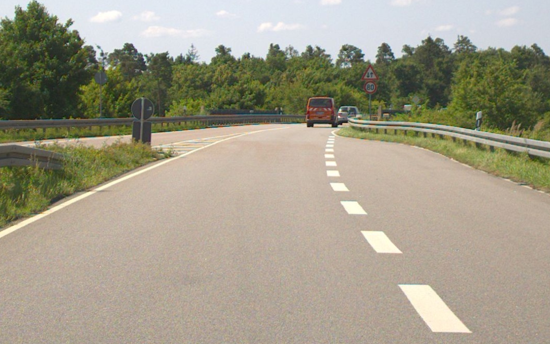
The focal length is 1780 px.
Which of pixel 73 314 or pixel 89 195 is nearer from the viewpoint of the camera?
pixel 73 314

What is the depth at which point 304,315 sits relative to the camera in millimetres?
12545

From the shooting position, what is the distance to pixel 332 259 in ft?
55.4

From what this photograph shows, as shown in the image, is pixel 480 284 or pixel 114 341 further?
pixel 480 284

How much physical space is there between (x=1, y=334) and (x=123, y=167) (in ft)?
78.1

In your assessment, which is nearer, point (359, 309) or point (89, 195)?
point (359, 309)

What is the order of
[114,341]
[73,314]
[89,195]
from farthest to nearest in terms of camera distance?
1. [89,195]
2. [73,314]
3. [114,341]

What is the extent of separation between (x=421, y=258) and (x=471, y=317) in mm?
4512

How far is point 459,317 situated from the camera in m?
12.6

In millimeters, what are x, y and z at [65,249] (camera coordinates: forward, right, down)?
(17729, -2079, 766)

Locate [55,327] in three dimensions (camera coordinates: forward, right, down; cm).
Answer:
(1176, -144, 102)

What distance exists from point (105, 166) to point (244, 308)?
66.2 feet

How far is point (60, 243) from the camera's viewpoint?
60.2 feet

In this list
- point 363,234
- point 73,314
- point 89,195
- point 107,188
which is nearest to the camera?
point 73,314

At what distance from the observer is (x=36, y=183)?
78.6 ft

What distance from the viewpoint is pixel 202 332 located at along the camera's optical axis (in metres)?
11.6

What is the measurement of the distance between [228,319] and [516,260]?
548cm

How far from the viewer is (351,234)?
1984 cm

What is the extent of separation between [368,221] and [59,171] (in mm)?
8304

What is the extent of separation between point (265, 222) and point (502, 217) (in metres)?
3.63

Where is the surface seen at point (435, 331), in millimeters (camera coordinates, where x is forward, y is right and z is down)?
(11752, 1051, 1040)

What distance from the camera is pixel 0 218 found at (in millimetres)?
20239

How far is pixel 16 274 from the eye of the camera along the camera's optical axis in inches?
599
